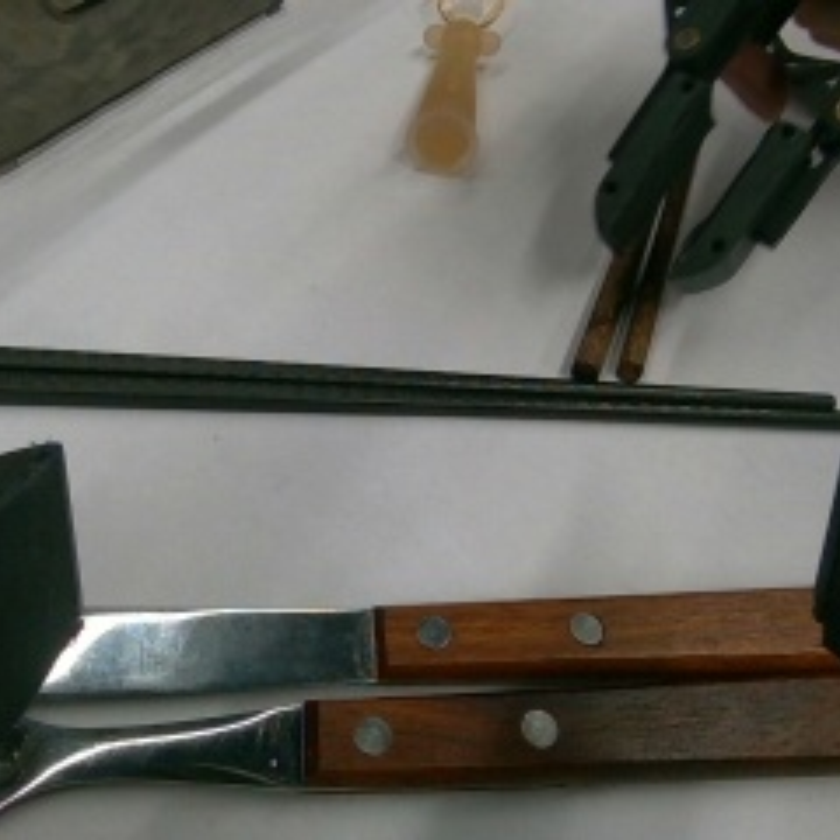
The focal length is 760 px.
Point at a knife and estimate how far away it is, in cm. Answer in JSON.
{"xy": [747, 631], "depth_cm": 13.4}
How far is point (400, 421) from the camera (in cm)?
16.9
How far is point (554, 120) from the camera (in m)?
0.258
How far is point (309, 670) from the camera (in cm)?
12.7
